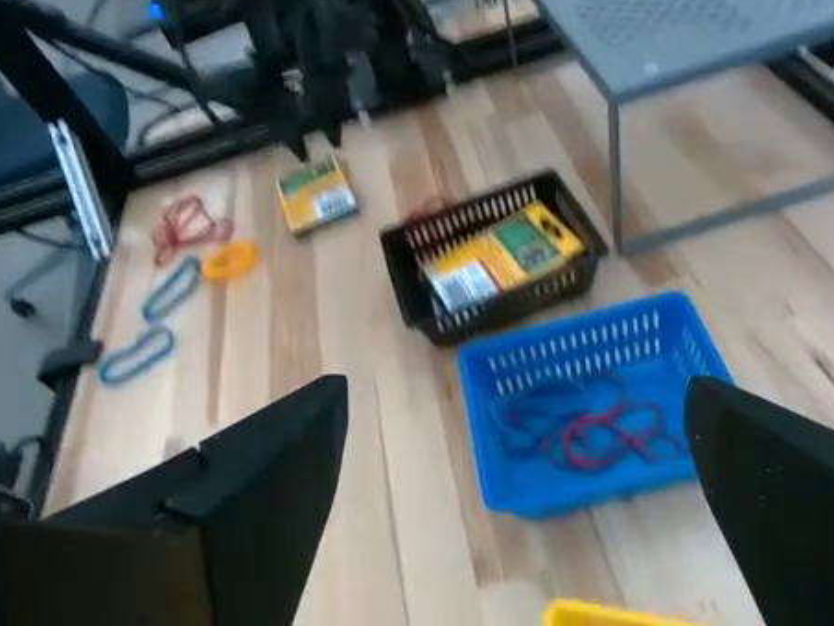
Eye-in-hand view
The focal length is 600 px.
- Would you say the blue bin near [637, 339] is left or right of the gripper?
A) right
B) left
- A
- Checking alignment with the yellow packet near [527, 245]: does the arm go left or right?
A) right
B) left
- A
- Compute the distance along the gripper's forward axis from the finger tips to the blue bin.
A) 131 millimetres
B) 275 millimetres
- B
